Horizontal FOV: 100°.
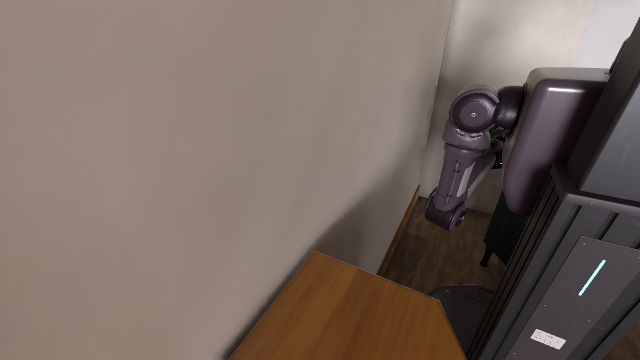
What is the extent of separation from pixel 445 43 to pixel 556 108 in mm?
1271

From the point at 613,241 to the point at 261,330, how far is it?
530 millimetres

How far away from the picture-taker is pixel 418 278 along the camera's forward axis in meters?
1.376

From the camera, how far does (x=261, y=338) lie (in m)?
0.370

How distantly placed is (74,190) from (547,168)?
2.191 ft

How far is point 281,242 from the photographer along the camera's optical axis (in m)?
0.441

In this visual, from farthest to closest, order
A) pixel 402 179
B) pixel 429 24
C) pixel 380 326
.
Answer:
1. pixel 402 179
2. pixel 429 24
3. pixel 380 326

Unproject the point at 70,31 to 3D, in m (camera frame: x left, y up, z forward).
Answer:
(0.152, 0.090, 0.163)

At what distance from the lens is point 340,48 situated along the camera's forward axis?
46.4 centimetres

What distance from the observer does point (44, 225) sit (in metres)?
0.174

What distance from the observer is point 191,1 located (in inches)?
8.77

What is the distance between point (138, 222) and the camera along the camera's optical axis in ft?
0.744

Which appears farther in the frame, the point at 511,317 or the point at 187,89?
the point at 511,317

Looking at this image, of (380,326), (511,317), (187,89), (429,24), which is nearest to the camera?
(187,89)

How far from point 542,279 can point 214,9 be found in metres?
0.633

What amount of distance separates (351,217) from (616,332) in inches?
20.71

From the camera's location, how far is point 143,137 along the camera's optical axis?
0.214 meters

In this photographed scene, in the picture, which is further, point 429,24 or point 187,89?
point 429,24

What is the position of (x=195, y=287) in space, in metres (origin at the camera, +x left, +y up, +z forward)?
(0.139, -0.120, 0.300)

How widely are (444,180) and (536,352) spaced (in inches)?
15.68

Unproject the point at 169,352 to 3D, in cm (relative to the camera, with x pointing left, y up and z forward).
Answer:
(16.2, -18.6, 28.9)

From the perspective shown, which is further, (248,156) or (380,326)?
(380,326)

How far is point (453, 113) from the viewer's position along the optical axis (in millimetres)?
599
